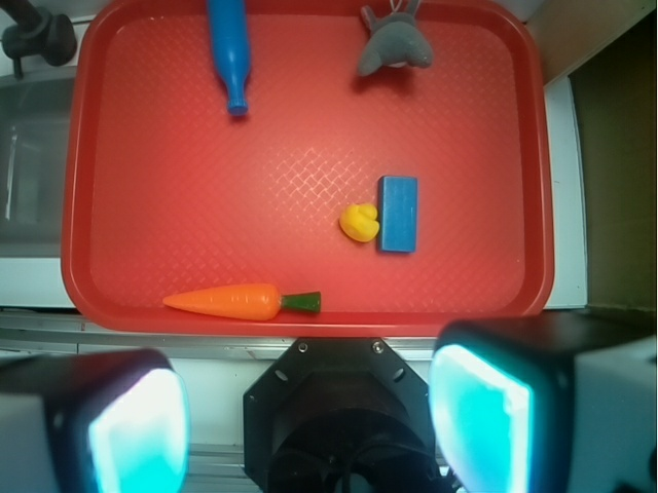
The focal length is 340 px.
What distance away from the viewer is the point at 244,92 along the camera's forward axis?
270 millimetres

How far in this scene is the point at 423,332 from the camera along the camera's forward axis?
27.0 centimetres

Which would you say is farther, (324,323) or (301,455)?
(324,323)

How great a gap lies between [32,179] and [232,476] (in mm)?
309

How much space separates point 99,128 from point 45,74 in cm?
8.3

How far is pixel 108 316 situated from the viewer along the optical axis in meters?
0.26

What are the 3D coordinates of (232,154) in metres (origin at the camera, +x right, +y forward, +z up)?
(-0.067, 0.285, 0.082)

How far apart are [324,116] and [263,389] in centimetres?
23.0

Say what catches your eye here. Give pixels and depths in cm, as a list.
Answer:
- blue bottle [228,52]: 26.3 cm
- yellow duck [359,222]: 26.2 cm
- grey plush toy [393,46]: 25.2 cm
- flat blue block [398,213]: 27.0 cm
- orange carrot [231,302]: 25.6 cm
- red tray [166,185]: 28.2 cm

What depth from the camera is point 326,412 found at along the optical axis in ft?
0.65

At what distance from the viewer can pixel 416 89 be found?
29.3cm

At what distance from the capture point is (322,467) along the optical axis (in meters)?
0.19

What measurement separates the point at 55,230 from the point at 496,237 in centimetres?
38.1

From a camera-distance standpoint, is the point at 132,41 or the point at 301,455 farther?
the point at 132,41

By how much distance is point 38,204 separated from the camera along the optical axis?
0.915ft

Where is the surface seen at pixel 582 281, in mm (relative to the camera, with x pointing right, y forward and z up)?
(247, 294, -28)

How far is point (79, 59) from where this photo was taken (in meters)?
0.28
